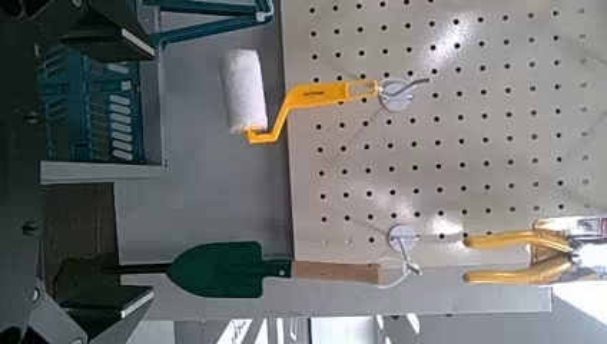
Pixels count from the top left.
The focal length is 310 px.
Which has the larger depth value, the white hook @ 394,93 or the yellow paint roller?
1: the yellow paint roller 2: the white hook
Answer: 2: the white hook
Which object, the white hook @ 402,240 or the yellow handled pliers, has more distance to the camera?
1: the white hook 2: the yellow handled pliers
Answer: 1: the white hook
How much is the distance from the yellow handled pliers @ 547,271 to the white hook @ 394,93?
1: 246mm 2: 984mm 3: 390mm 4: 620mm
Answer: 1: 246mm
